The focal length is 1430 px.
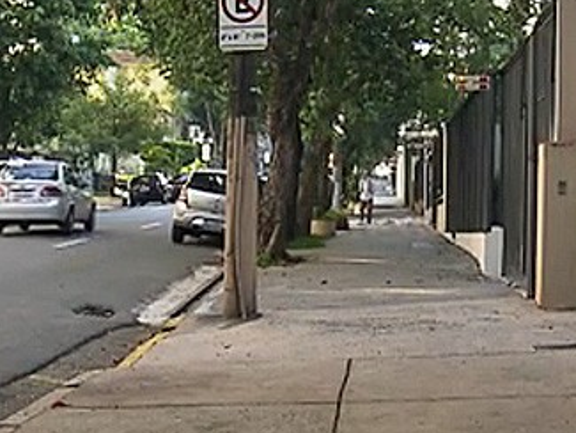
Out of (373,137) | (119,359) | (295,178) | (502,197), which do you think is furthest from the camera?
(373,137)

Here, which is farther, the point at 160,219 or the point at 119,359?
the point at 160,219

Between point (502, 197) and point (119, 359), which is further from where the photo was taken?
point (502, 197)

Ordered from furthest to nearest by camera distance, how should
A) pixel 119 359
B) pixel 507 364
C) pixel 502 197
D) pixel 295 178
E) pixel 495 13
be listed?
pixel 495 13, pixel 295 178, pixel 502 197, pixel 119 359, pixel 507 364

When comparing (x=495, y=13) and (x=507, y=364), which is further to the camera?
(x=495, y=13)

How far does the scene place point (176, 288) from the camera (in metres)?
19.7

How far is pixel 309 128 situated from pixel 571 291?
20389mm

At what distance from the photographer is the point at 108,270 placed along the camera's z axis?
21.4 meters

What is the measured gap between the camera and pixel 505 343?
1203 centimetres

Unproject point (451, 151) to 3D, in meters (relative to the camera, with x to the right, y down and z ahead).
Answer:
(3.63, -1.44, 31.97)

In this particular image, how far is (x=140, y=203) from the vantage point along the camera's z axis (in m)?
66.2

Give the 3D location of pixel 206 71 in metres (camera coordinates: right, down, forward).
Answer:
(-1.60, -2.84, 28.38)

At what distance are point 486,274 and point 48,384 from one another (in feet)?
37.7

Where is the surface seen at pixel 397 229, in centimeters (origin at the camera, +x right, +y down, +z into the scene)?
(329, 40, 4290)

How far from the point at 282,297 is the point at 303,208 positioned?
1658 cm

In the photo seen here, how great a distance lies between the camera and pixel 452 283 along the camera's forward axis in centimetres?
2015

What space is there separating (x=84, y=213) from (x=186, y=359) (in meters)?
20.6

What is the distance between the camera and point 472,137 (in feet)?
85.8

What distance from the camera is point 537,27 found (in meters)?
16.9

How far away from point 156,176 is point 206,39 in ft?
154

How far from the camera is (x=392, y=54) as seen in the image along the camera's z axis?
28026 millimetres

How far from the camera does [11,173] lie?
98.9ft

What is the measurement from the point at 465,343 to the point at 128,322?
4.89 meters
